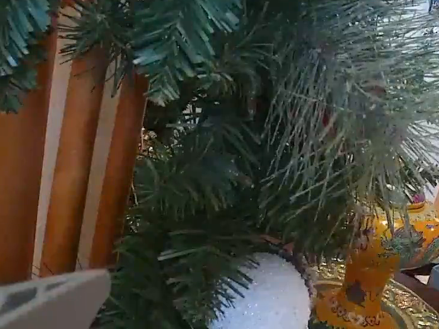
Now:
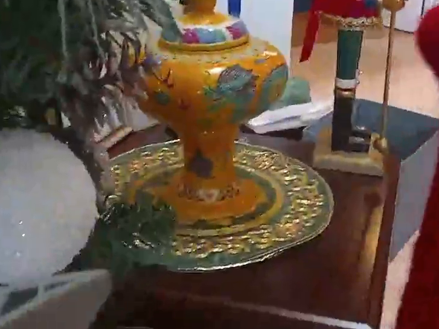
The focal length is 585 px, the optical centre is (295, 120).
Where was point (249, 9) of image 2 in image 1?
hidden
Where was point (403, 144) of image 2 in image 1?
out of view
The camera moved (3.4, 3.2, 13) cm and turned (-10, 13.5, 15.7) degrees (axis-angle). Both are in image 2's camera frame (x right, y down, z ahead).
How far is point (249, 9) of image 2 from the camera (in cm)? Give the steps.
Match in image 1: hidden, so can't triangulate
Estimated depth ~ 199.7 cm
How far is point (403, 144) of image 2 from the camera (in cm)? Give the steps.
Match in image 1: out of view, so can't triangulate
Estimated depth ~ 172.7 cm
